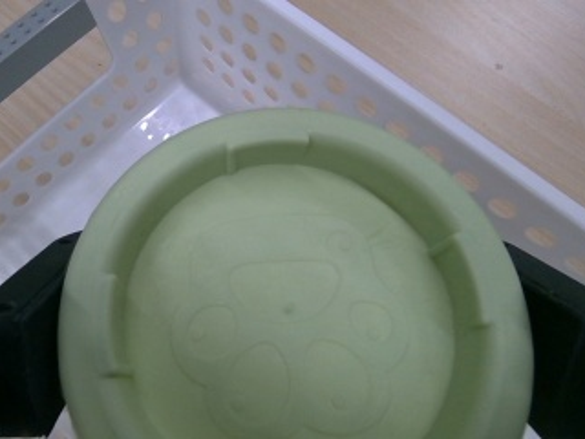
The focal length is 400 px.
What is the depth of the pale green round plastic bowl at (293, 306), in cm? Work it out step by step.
Actual size ≈ 7.8 cm
Edge pixels: (68, 274), (514, 274)
Size in pixels = 514 - 68 = 446 px
Depth = focal length · actual size / size in pixels = 400 · 7.8 / 446 = 7.0 cm
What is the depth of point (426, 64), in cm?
22.2
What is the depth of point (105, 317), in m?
0.066
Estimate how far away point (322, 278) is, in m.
0.074
